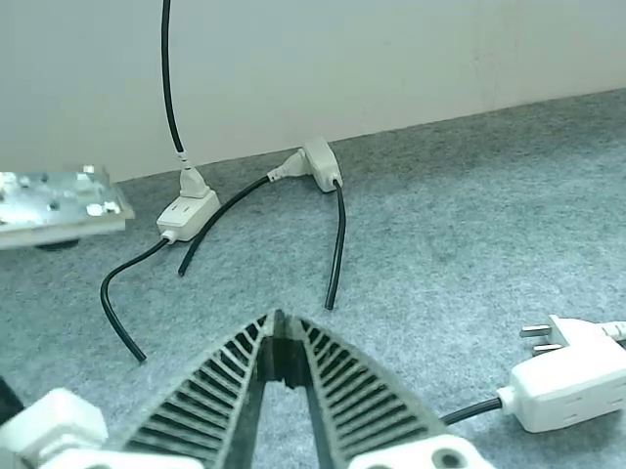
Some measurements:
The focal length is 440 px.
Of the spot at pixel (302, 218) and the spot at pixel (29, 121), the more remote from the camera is the spot at pixel (29, 121).
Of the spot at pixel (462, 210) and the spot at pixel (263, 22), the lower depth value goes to the spot at pixel (462, 210).
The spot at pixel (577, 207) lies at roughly 311 millimetres from the camera.
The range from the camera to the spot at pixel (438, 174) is 370 millimetres.
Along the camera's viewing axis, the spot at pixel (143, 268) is 330 millimetres out.
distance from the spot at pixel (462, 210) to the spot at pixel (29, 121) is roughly 388 millimetres
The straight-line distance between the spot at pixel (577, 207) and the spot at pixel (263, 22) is 288 millimetres.
